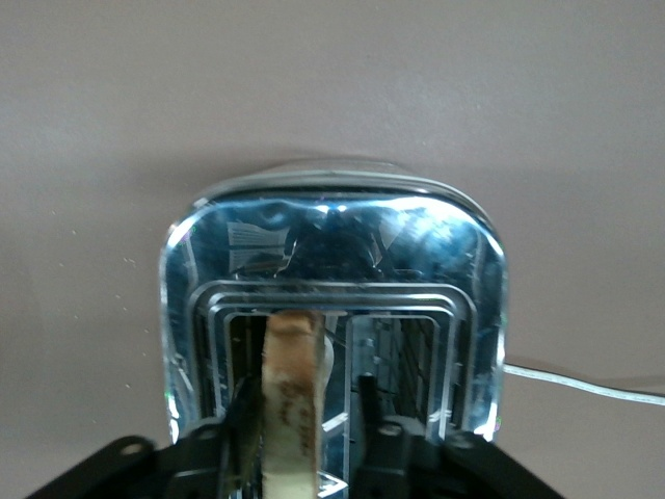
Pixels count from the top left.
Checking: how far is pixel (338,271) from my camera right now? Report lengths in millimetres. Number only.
160

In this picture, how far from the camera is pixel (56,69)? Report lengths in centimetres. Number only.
31.3

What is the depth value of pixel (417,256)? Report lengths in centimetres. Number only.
15.8

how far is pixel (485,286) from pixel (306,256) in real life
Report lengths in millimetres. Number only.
73

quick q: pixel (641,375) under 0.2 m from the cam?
No

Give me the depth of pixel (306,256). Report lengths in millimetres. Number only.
159

